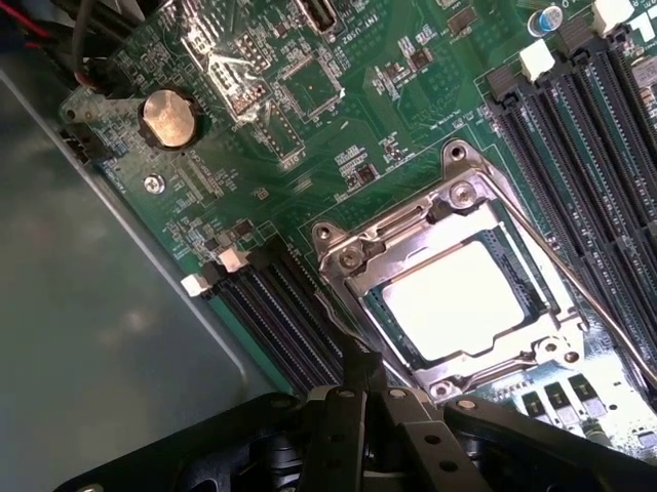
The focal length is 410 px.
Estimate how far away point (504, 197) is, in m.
0.130
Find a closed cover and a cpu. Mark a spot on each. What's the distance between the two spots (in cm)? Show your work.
Closed cover: at (421, 252), depth: about 14.5 cm
Cpu: at (458, 298), depth: about 14.9 cm
Offset in the image plane: about 2.2 cm
Depth offset = 14.9 - 14.5 = 0.4 cm
Total distance = sqrt(offset in the image plane^2 + depth offset^2) = sqrt(2.2^2 + 0.4^2) = 2.2 cm
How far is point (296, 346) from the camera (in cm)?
17.3
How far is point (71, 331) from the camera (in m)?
0.185
